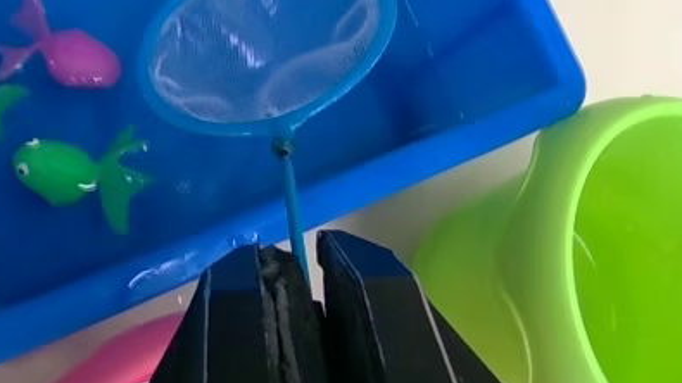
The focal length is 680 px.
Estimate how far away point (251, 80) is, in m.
0.189
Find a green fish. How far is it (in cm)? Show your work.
Location: (56, 171)
Endpoints: (34, 141), (141, 188)
Size in the image = √((141 - 34)² + (188 - 141)²) = 117 px
Physical size ≈ 3.5 cm
Depth = focal length × physical size / size in the image = 680 × 3.5 / 117 = 20.3 cm
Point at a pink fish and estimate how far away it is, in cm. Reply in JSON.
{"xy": [78, 61], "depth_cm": 21.1}
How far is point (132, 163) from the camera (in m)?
0.218
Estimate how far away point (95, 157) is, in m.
0.213
